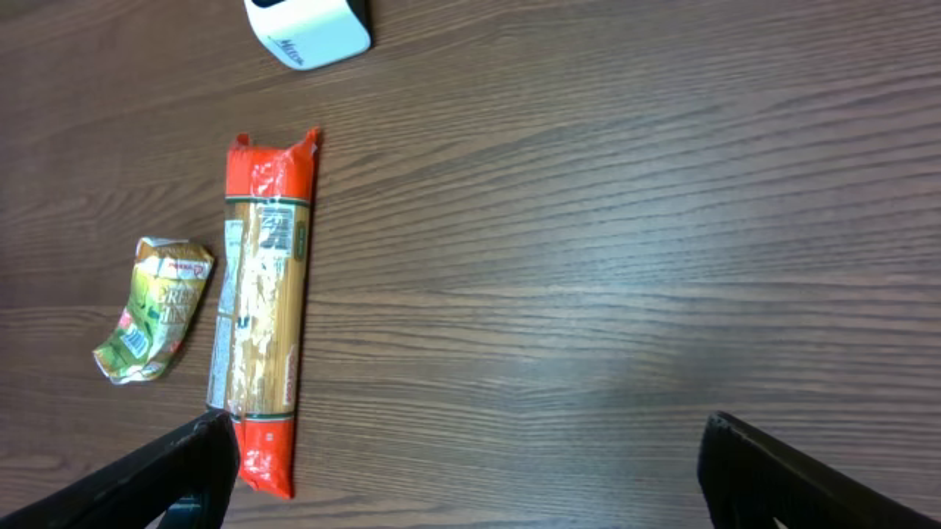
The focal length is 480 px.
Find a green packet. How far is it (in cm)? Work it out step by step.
Position in the image: (138, 347)
Edges: (123, 382), (181, 240)
Span in pixels = sqrt((181 - 123)**2 + (382 - 240)**2) = 153 px
Real span ~ 13.8 cm
Depth = focal length * real span / span in pixels = 480 * 13.8 / 153 = 43.3 cm
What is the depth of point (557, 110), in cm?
36.2
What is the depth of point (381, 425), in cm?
38.6
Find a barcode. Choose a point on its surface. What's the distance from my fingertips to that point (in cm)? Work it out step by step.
Where the fingertips would meet: at (465, 437), depth ~ 9.5 cm
Barcode: at (275, 235), depth ~ 39.8 cm
Forward = object depth - fingertip depth = 39.8 - 9.5 = 30.3 cm
Right of the fingertips ~ -15.9 cm
Down from the fingertips ~ -5.7 cm
Straight-line distance = sqrt(forward**2 + right**2 + down**2) = sqrt(30.3**2 + (-15.9)**2 + (-5.7)**2) = 34.7 cm
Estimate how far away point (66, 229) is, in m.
0.540
